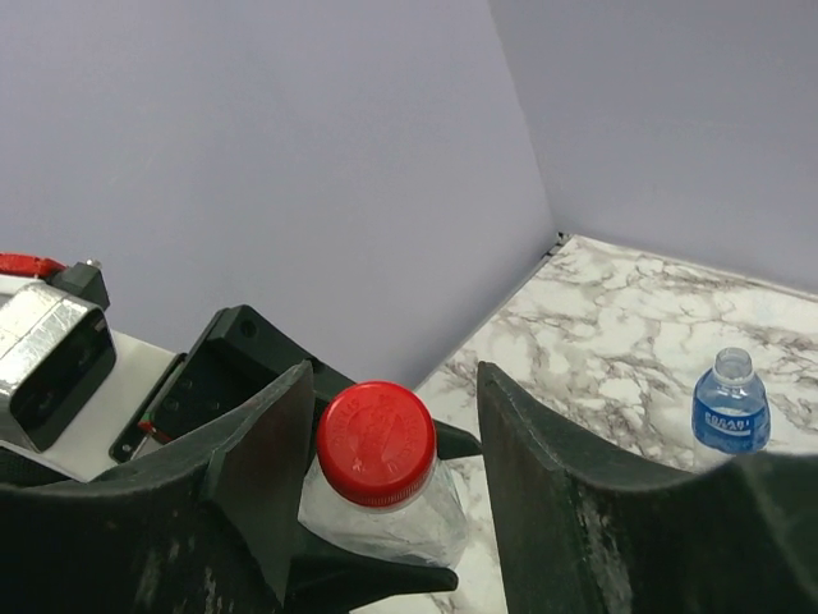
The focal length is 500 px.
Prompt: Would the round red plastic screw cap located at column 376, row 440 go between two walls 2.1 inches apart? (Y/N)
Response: Y

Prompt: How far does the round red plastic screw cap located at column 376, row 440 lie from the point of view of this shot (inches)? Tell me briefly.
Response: Estimated at 5.1 inches.

